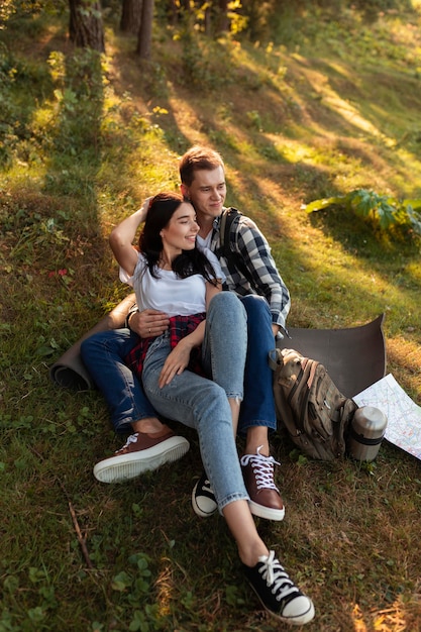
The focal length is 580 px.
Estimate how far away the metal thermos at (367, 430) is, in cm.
305.3
